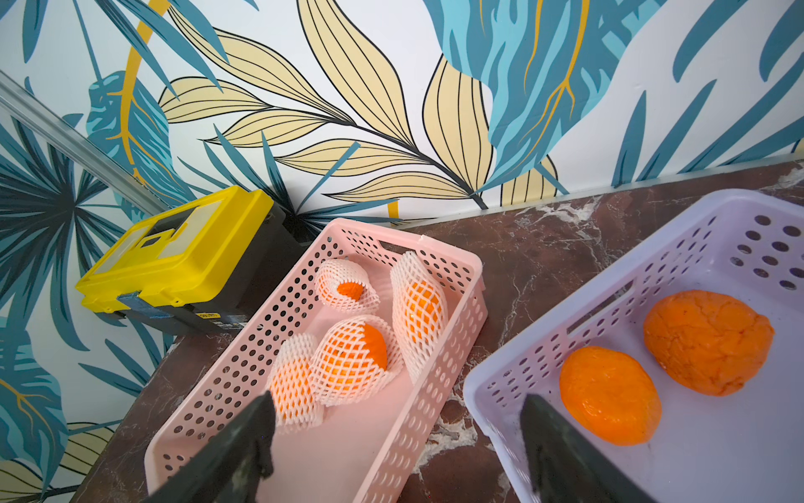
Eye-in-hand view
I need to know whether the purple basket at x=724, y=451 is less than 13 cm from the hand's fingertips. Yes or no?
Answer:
no
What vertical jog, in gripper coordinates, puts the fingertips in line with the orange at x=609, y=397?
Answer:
9.1 cm down
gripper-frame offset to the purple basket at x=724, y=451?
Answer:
22.5 cm right, 11.5 cm down, 5.4 cm forward
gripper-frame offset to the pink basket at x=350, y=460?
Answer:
4.7 cm left, 22.5 cm down, 10.7 cm forward
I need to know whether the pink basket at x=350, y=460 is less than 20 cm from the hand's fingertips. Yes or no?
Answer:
no
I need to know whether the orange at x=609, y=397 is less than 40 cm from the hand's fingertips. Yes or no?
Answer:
yes
